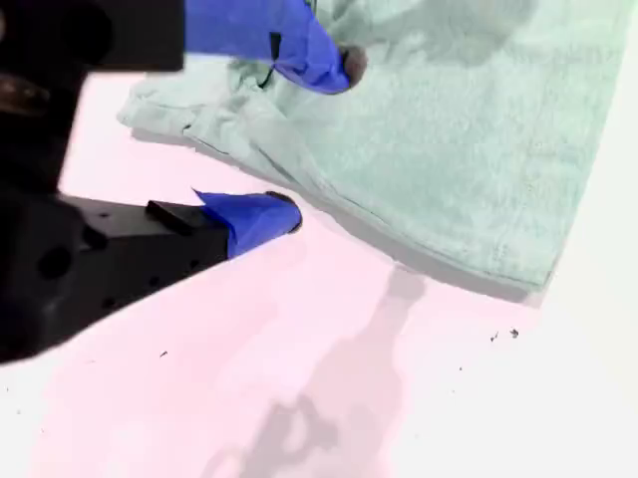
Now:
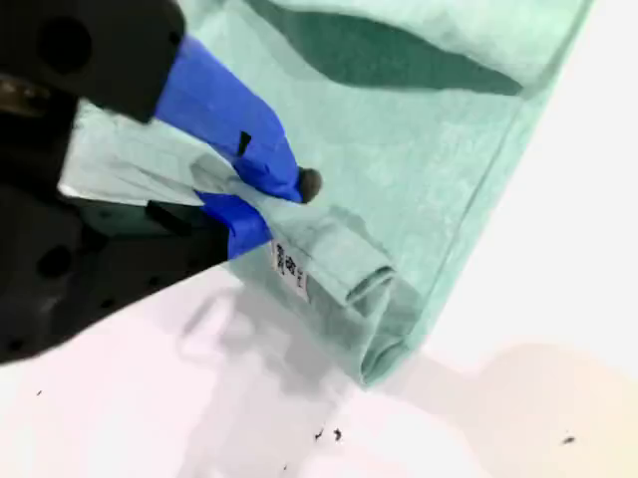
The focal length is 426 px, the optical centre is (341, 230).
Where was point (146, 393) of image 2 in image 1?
[265, 351]
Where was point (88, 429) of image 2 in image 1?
[190, 400]
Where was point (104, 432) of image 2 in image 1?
[210, 400]
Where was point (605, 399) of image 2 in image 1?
out of view
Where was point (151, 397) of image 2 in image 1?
[270, 354]
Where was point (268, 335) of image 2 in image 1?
[403, 275]
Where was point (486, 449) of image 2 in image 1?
out of view
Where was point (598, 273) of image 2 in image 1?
out of view
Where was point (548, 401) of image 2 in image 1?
out of view
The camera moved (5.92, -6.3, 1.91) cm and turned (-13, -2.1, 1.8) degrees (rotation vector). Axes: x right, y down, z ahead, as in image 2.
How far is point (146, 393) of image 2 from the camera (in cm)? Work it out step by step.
In image 1: (265, 351)
Lens distortion: too large to triangulate
Depth: about 19.3 cm
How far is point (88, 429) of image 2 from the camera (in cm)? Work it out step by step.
In image 1: (190, 400)
Lens distortion: too large to triangulate
Depth: about 21.5 cm
